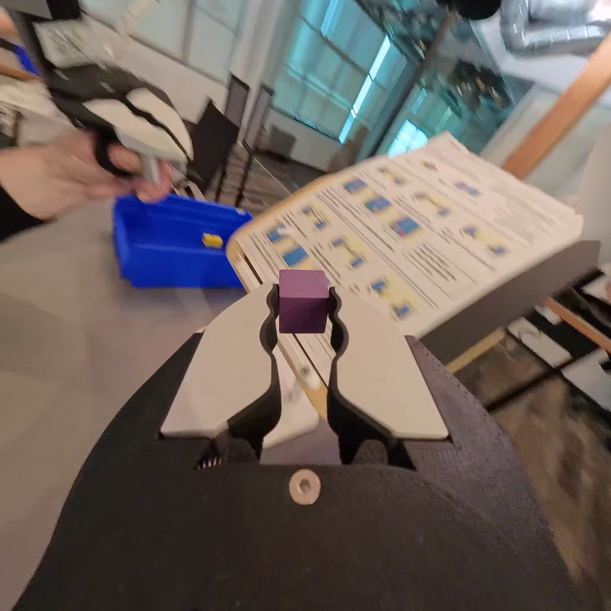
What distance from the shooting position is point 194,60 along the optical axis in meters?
4.04

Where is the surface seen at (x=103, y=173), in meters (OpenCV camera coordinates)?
(-0.219, -0.144, 0.284)

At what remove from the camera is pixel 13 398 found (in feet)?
0.96

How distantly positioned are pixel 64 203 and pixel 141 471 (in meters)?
0.40

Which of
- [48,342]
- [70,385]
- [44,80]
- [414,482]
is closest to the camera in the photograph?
[414,482]

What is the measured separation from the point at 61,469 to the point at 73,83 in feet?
1.23

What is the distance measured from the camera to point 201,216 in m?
0.64

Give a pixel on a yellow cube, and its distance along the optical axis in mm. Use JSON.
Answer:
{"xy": [212, 240], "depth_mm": 663}

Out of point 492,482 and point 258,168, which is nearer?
point 492,482

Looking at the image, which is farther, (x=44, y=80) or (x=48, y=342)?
(x=48, y=342)

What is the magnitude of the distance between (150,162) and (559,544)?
8.225ft

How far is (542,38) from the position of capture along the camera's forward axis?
2.44 meters

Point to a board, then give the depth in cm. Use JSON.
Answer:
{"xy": [306, 369], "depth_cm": 27.6}

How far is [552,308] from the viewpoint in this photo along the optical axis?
1164mm

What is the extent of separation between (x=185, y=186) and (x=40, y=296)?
2.518ft

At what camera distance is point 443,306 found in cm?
28.8

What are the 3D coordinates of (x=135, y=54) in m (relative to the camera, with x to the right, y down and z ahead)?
(-2.373, -3.519, 3.631)

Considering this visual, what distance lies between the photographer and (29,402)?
0.979 feet

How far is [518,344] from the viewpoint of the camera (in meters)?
3.72
